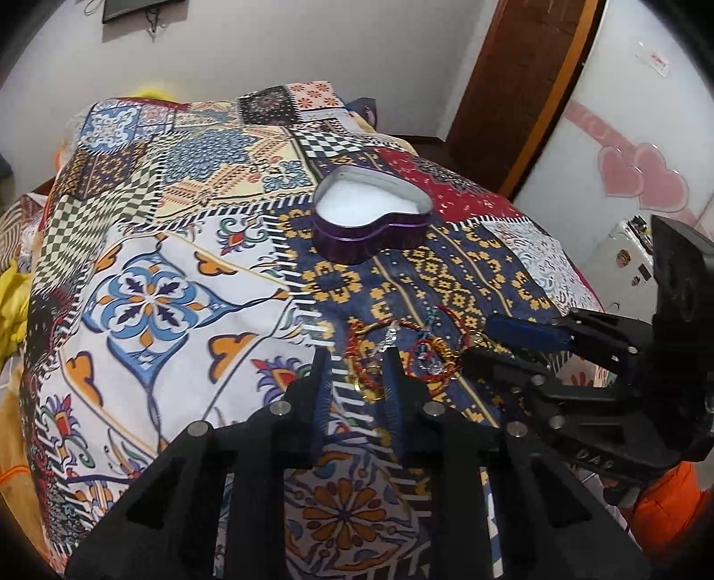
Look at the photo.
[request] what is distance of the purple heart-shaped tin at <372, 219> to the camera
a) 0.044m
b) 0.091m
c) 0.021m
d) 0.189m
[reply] d)
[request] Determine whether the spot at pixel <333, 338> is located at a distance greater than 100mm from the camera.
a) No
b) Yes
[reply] b)
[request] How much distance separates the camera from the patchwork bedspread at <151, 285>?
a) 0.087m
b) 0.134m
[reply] b)
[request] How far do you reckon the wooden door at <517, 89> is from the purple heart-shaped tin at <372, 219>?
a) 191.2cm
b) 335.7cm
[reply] a)
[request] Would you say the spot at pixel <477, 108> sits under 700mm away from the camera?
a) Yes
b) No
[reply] b)
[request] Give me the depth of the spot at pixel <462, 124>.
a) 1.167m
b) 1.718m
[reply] b)
